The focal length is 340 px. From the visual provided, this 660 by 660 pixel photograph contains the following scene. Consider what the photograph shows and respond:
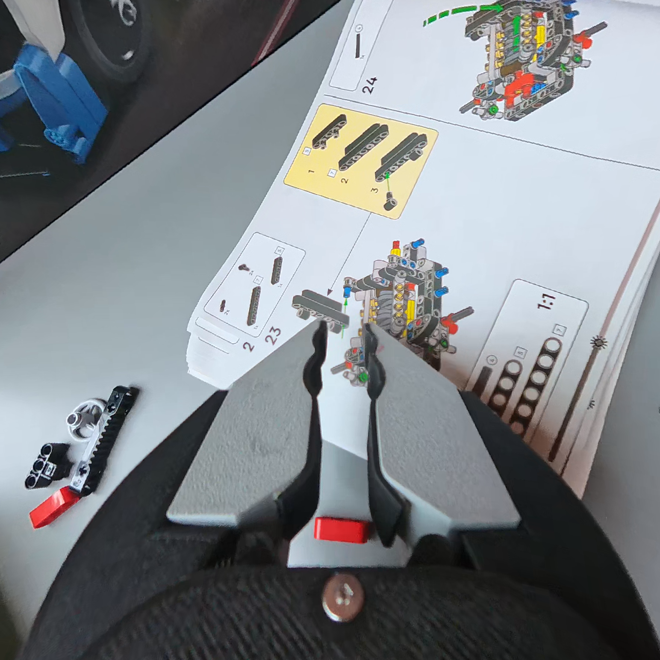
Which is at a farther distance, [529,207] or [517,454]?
[529,207]

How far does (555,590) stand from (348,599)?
0.107ft

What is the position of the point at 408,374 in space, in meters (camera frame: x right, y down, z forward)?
(0.023, 0.014, 0.099)

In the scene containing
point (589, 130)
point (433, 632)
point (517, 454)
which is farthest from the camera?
point (589, 130)

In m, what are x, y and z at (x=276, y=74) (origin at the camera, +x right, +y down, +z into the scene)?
(-0.034, -0.168, 0.247)

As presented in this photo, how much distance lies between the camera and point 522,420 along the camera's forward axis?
14.3 centimetres

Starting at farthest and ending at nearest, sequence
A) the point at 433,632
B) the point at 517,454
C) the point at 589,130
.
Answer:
the point at 589,130 → the point at 517,454 → the point at 433,632

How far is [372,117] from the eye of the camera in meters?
0.20

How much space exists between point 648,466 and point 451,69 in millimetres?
215

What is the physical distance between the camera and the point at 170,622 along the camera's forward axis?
45 millimetres

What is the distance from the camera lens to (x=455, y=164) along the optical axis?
185 millimetres

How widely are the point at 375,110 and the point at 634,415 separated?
0.20 meters

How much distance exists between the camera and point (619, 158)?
16.1 centimetres

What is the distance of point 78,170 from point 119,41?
0.08m

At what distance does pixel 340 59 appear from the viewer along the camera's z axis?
21.7 cm

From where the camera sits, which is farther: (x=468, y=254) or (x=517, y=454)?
(x=468, y=254)

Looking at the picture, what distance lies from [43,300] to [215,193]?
0.409 feet

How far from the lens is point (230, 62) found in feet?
0.80

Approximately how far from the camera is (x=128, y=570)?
5.5 cm

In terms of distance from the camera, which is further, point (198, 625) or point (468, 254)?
point (468, 254)

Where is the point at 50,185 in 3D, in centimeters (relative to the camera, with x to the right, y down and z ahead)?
(-17.1, -8.7, 23.1)

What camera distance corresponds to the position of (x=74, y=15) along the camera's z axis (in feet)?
0.63

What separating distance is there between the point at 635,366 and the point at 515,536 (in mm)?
133
